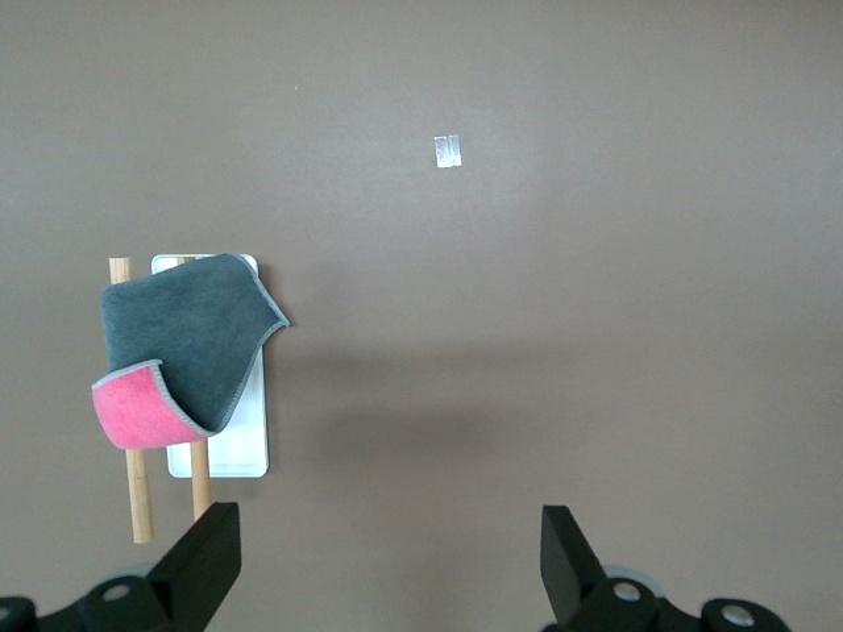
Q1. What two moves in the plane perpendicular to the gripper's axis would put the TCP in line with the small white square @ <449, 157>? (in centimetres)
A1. It's 3.4cm right and 19.6cm up in the gripper's frame.

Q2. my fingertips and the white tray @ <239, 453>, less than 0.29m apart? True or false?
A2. False

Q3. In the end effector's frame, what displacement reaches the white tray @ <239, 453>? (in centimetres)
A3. In the end effector's own frame, reaching the white tray @ <239, 453> takes a move of 19.2cm left, 11.4cm down and 37.6cm forward.

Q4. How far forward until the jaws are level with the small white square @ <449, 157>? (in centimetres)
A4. About 36.8cm along the axis.

